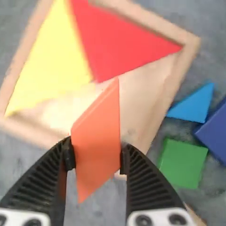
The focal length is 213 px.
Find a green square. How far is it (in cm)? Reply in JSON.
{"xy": [183, 163], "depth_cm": 17.0}
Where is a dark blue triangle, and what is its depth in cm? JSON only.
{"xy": [220, 129], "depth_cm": 16.8}
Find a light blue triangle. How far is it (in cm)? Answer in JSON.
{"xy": [192, 106], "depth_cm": 16.5}
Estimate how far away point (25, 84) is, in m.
0.161
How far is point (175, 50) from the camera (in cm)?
15.8
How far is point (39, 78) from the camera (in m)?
0.160
